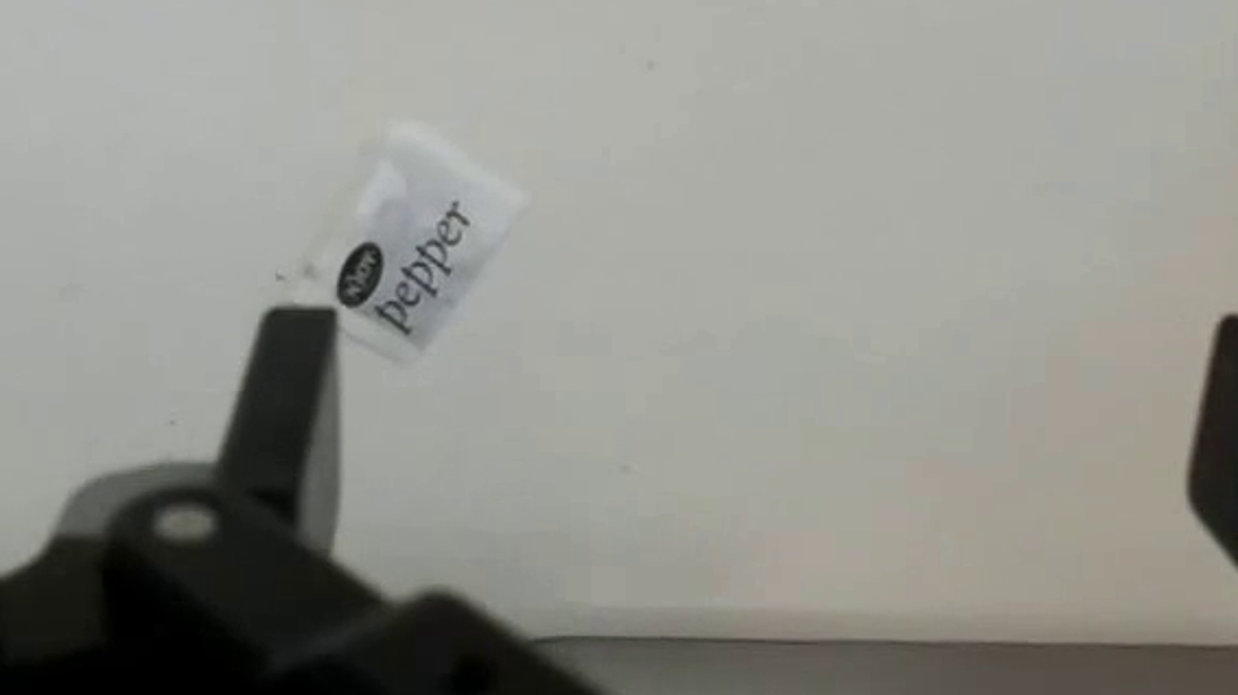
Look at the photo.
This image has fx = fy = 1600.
**Question:** Length of the small plain white sachet @ (436, 206) in millimetres? Roughly is fine. Leave out the unit.
**Answer:** 39

**Question:** Jaw opening for the small plain white sachet @ (436, 206) in millimetres? Roughly is fine. Leave out the unit.
**Answer:** 27

**Question:** depth of the small plain white sachet @ (436, 206)
Measure in millimetres. Roughly is fine. Leave out the unit.
**Answer:** 287

